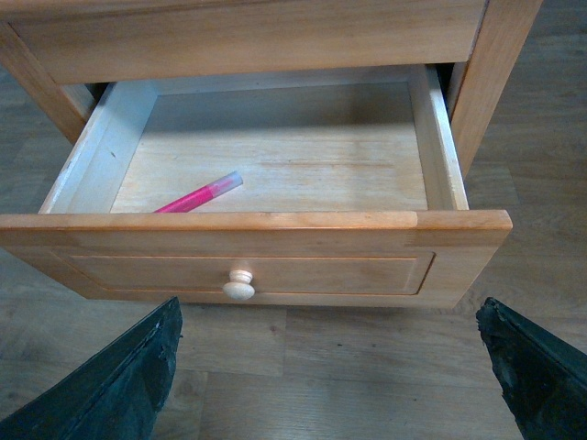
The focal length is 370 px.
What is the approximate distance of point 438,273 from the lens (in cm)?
27.1

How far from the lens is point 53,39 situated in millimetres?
305

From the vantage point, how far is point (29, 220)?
0.263 metres

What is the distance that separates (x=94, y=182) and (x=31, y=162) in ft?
2.356

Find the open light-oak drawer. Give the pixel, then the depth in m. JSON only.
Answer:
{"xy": [276, 221], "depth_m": 0.236}

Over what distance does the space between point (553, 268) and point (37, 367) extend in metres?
0.895

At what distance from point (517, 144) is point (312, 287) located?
0.683 metres

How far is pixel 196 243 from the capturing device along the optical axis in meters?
0.257

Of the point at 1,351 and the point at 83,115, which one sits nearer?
the point at 83,115

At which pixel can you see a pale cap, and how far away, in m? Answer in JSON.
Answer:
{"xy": [227, 183], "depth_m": 0.399}

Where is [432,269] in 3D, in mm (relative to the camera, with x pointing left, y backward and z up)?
(-101, -266, -33)

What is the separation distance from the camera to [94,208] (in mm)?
371

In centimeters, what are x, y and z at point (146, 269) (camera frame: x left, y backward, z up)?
(12.3, -30.2, -3.7)

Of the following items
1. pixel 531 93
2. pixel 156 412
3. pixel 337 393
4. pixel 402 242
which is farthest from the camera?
pixel 531 93

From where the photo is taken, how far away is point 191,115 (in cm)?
46.6

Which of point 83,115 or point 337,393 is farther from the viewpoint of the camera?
point 337,393

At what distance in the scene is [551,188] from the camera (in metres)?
0.697

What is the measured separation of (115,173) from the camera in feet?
1.318

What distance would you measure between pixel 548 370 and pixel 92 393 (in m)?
0.089
